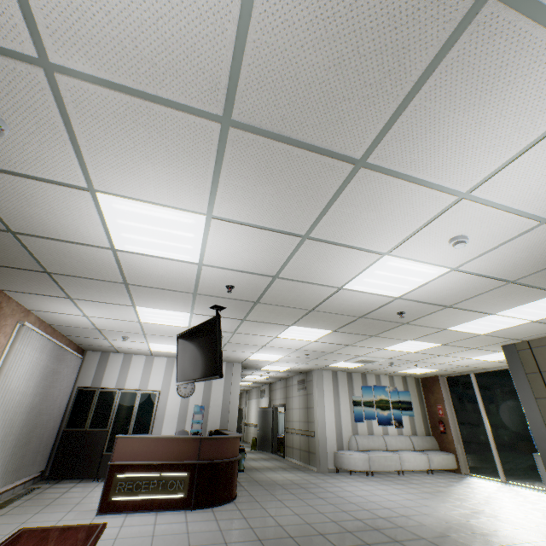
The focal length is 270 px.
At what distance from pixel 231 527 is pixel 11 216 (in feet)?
17.5

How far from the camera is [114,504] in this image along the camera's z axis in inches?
191

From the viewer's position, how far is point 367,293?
414cm

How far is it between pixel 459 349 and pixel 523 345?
1.28m

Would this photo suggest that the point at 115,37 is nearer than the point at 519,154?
Yes

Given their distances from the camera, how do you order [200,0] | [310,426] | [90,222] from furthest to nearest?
[310,426] > [90,222] > [200,0]

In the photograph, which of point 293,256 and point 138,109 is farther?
point 293,256

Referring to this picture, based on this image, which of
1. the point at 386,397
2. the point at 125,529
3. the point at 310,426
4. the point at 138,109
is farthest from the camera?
the point at 386,397

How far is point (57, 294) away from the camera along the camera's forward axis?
4.50 meters

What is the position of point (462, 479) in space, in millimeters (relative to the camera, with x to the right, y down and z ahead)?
(6117, 6639, 8797)

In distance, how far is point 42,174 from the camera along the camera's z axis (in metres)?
2.21

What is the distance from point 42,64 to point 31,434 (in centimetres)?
746

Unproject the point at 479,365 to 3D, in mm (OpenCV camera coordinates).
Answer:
(6832, 3057, 9016)

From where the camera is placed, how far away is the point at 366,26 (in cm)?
132

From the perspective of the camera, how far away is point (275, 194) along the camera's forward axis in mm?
2344

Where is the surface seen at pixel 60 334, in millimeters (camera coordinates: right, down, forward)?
(-5278, 1540, 6797)

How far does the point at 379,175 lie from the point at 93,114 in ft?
6.67

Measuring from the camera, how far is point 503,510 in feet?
18.8

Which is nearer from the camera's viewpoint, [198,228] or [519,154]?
[519,154]

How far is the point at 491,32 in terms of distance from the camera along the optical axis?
133 cm

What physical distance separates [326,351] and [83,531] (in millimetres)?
6046

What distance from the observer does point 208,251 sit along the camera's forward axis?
3.18 metres

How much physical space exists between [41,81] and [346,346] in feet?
23.6
